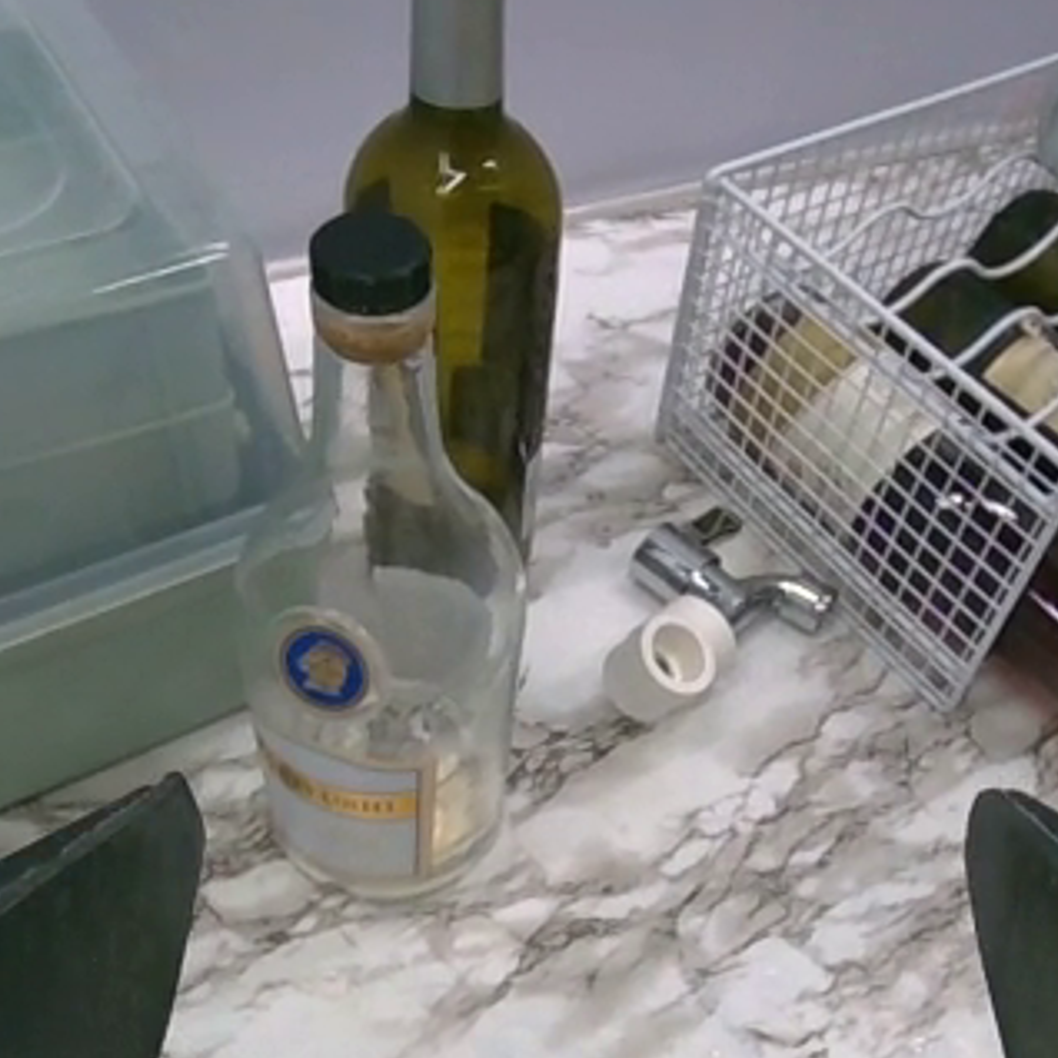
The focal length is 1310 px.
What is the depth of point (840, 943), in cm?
49.2
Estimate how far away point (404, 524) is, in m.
0.35
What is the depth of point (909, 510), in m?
0.54
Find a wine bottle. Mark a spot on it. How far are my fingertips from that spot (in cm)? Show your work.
Where the fingertips would meet: at (580, 820), depth ≈ 14.9 cm
Wine bottle: at (454, 164), depth ≈ 40.7 cm
Ahead = object depth − fingertip depth = 40.7 − 14.9 = 25.8 cm
Right of the fingertips ≈ -5.1 cm
Down from the fingertips ≈ -17.2 cm
Straight-line distance = √(ahead² + right² + down²) = √(25.8² + (-5.1)² + (-17.2)²) = 31.4 cm
